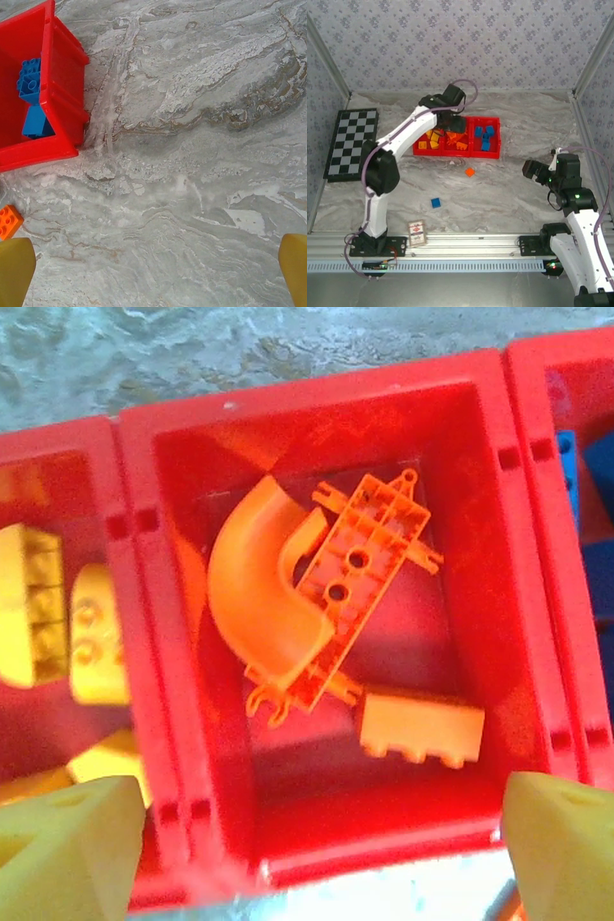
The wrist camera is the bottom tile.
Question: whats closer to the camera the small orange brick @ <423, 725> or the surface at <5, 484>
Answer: the surface at <5, 484>

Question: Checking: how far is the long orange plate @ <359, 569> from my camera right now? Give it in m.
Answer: 0.204 m

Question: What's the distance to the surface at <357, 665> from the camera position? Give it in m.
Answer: 0.227 m

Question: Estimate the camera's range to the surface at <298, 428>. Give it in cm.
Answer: 16.3 cm

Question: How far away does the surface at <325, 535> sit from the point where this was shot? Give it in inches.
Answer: 8.3 in

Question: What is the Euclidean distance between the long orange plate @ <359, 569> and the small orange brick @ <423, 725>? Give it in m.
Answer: 0.067 m

